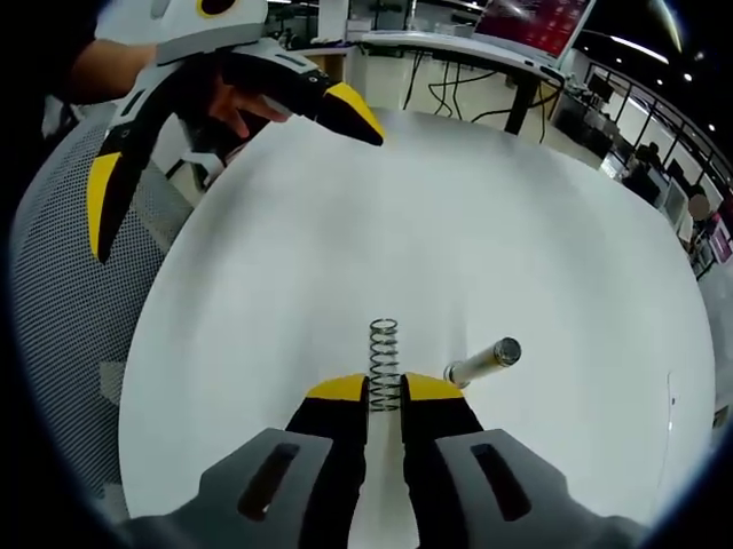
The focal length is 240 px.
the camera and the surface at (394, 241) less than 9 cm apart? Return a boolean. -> false
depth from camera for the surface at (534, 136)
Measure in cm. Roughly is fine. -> around 248 cm
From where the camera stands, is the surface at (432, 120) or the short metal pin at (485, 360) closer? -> the short metal pin at (485, 360)
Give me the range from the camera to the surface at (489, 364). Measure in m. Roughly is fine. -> around 0.08 m
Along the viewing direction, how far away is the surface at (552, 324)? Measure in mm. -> around 145 mm
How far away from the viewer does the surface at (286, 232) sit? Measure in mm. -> around 177 mm
